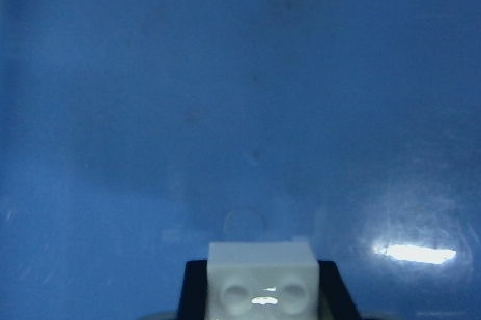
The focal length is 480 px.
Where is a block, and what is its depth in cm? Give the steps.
Position in the image: (262, 283)
Edge pixels: (207, 301), (317, 301)
Apparent size = 317 - 207 = 110 px
True size: about 3.2 cm
Distance = focal length * true size / apparent size = 480 * 3.2 / 110 = 14.0 cm
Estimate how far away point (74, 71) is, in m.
0.179
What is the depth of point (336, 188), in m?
0.179
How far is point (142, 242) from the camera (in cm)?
18.6
